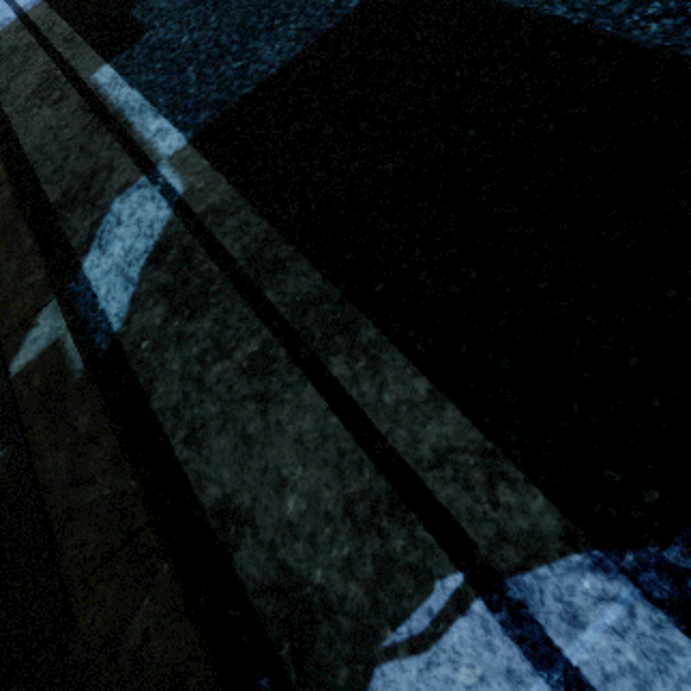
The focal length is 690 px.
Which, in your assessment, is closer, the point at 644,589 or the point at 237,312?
the point at 644,589

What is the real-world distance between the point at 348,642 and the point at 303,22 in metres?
2.86

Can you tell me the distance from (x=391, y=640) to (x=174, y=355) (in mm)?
1217

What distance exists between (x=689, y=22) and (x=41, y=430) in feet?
8.62

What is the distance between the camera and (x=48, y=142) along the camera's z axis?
3.81m

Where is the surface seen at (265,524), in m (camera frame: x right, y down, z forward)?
(-0.21, 0.46, 1.92)

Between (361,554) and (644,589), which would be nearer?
(644,589)

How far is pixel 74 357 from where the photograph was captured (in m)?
2.59

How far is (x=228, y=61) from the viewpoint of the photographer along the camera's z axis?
3431 mm

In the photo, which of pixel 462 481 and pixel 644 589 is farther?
pixel 462 481

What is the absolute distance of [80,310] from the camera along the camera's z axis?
282cm

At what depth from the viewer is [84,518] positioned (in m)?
2.16

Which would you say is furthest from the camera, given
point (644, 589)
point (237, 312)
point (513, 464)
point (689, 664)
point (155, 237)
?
point (155, 237)

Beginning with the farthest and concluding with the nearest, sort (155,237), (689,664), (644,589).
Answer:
1. (155,237)
2. (644,589)
3. (689,664)

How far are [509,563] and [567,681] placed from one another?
0.24m

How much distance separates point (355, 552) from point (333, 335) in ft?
2.14

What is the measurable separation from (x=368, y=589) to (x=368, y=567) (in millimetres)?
47

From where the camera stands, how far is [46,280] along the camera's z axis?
2.96 m

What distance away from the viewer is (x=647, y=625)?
56.0 inches

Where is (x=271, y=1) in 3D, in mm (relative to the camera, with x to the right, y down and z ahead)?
(-419, -1943, 3621)

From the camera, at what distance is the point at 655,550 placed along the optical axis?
1476 millimetres

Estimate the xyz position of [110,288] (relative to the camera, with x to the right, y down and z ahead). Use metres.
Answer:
(-0.96, -0.25, 2.82)

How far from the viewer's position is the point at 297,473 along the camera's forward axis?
194cm
